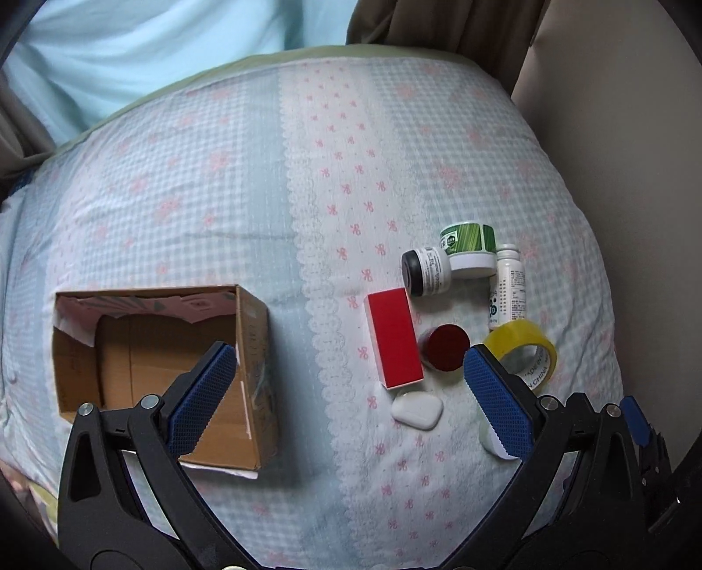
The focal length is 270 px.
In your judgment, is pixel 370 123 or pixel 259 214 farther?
pixel 370 123

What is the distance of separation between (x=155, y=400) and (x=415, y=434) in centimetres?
29.1

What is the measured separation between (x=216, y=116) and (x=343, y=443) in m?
0.566

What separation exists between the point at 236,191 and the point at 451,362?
0.358 m

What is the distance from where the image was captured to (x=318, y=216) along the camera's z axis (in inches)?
13.64

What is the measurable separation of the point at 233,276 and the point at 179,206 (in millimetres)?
156

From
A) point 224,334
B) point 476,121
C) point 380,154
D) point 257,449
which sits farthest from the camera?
point 476,121

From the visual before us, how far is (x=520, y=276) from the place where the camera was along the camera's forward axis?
28.5 cm

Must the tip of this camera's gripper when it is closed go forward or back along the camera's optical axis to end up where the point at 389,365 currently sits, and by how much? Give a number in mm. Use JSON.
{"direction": "forward", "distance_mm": 134}

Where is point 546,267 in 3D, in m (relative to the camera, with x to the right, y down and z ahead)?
(0.297, -0.001, 0.331)

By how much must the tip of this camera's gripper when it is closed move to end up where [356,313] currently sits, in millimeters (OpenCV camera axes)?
(7, 19, 185)

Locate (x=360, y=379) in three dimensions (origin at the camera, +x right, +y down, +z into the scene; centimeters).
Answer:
(1.1, 12.8, 29.3)

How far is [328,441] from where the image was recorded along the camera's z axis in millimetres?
266

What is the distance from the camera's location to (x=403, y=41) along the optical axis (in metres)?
0.508

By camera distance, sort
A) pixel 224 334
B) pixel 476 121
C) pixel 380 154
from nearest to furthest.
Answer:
pixel 224 334
pixel 380 154
pixel 476 121

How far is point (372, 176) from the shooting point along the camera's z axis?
368 mm

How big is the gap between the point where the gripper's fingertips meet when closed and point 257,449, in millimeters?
153

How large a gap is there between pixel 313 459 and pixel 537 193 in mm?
525

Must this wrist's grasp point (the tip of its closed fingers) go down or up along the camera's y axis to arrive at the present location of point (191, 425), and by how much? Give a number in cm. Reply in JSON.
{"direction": "down", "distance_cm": 2.1}

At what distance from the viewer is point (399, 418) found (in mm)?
267

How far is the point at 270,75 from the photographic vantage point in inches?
17.28

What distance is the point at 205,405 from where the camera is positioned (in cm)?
8.3

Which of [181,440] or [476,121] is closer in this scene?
[181,440]

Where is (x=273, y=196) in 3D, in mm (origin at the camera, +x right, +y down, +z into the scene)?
(-106, -99, 353)

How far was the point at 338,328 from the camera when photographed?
310 millimetres

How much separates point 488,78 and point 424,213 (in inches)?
19.30

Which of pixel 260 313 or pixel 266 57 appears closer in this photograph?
pixel 260 313
